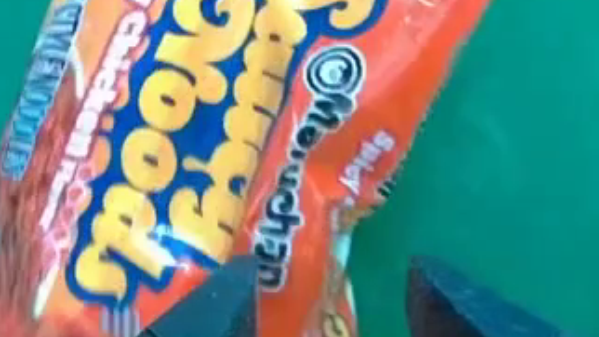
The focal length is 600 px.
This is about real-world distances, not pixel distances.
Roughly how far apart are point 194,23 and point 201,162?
0.032m

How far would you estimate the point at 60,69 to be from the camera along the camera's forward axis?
0.151 m

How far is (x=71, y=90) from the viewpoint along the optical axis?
5.74 inches

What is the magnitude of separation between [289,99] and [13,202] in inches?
3.05

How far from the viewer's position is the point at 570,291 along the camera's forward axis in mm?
151

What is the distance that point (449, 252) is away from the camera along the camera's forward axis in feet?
0.520

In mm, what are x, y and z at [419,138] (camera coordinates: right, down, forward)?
(32, -8, 164)

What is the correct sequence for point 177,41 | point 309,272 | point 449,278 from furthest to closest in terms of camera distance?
point 177,41 → point 309,272 → point 449,278

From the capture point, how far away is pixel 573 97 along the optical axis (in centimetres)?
15.8

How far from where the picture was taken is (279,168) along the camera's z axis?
11.7 cm

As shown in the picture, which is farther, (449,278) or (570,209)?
(570,209)

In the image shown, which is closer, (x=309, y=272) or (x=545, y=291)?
(x=309, y=272)

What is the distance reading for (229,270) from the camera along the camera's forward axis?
9.8 cm

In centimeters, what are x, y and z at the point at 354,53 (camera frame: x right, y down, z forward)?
(1.1, -2.2, 11.8)

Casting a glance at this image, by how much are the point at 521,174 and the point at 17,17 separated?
160 mm

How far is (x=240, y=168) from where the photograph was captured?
0.122m

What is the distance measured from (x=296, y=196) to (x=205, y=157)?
0.023 meters

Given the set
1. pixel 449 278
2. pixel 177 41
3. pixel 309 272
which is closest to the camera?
pixel 449 278

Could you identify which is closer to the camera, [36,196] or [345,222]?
[345,222]

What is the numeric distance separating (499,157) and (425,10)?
0.057 metres

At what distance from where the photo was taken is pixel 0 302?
141 mm

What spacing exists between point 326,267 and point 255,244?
14 millimetres

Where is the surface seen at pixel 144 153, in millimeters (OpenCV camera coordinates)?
(-34, -3, 131)
